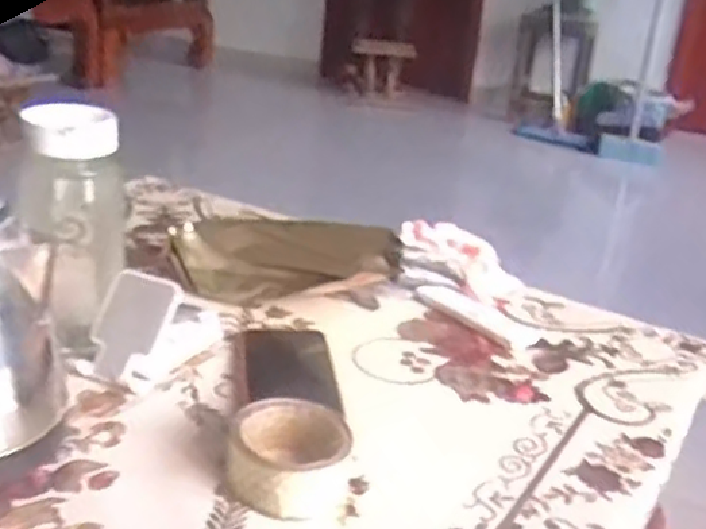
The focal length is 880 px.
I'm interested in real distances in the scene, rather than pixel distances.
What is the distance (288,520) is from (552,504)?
0.20 metres

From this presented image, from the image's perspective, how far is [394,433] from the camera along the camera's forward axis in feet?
2.30

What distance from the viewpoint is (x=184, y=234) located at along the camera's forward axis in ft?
3.00

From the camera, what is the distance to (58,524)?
22.26 inches

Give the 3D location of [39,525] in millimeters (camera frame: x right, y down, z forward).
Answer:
(-201, 168, 563)

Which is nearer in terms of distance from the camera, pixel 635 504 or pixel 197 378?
pixel 635 504

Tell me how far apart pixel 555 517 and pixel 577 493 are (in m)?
0.04

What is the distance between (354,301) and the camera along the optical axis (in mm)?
922

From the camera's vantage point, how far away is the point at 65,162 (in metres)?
0.73

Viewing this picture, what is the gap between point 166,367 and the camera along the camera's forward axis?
754 millimetres

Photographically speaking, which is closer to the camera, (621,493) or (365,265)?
(621,493)

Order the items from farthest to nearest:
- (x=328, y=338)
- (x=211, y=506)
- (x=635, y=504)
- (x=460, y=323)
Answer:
(x=460, y=323), (x=328, y=338), (x=635, y=504), (x=211, y=506)

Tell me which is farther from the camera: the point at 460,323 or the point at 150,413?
the point at 460,323

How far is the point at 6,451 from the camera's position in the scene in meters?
0.61

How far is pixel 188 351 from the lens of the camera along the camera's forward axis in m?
0.79

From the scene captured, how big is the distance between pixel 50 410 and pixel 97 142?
225 mm

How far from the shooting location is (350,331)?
85.9 cm

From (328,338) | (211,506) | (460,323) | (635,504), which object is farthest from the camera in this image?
(460,323)

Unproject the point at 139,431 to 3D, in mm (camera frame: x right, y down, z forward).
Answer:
(-163, 128, 672)

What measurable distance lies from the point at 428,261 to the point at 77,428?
430 mm

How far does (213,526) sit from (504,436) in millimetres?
262

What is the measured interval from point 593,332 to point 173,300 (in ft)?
1.49

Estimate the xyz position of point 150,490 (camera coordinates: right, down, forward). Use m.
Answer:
(-0.141, 0.157, 0.609)
